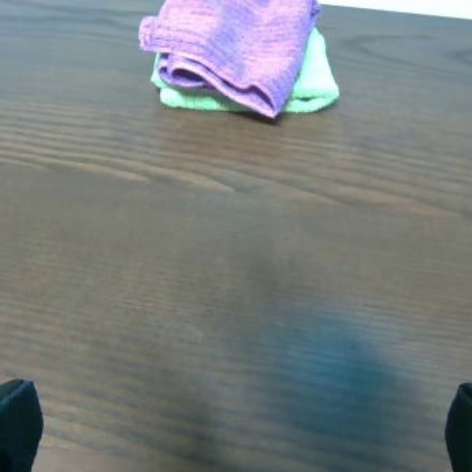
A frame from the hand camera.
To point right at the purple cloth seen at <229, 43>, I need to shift 9 millimeters to the left and 63 millimeters up.
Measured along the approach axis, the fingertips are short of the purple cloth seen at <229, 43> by 316 millimeters.
